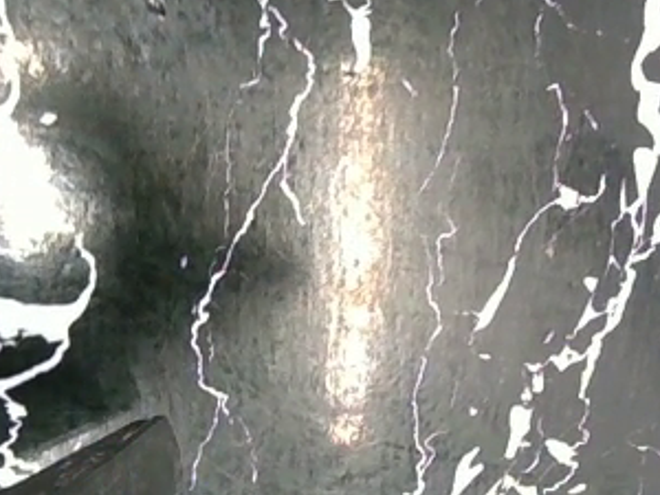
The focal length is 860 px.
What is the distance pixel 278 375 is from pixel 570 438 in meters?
0.095

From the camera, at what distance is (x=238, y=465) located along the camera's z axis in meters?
0.177

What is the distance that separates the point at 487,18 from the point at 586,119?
3.8 cm

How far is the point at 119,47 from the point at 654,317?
0.522 feet

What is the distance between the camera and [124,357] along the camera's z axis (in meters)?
0.161

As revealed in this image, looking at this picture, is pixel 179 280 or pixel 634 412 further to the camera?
pixel 634 412

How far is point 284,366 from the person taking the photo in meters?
0.177

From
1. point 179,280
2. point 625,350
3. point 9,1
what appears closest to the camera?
point 9,1

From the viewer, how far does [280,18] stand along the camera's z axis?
0.530ft

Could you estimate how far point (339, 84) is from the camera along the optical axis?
0.170 m

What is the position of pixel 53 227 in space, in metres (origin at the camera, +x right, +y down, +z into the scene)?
(-0.045, -0.003, 0.150)

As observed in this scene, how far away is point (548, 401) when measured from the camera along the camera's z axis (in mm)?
219

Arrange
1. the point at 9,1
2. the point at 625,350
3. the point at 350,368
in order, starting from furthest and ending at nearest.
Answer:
the point at 625,350 → the point at 350,368 → the point at 9,1

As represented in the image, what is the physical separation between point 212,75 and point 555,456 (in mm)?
137

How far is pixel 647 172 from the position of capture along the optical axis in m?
0.218

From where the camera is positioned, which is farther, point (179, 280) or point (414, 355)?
point (414, 355)

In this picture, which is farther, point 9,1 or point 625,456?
point 625,456

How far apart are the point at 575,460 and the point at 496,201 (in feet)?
0.275

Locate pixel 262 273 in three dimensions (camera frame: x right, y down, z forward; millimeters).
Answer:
(-13, 5, 171)

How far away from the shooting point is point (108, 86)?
0.491 feet

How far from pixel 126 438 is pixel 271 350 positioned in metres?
0.047

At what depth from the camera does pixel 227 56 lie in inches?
6.23

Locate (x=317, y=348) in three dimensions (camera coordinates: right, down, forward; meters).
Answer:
(-0.002, 0.021, 0.180)
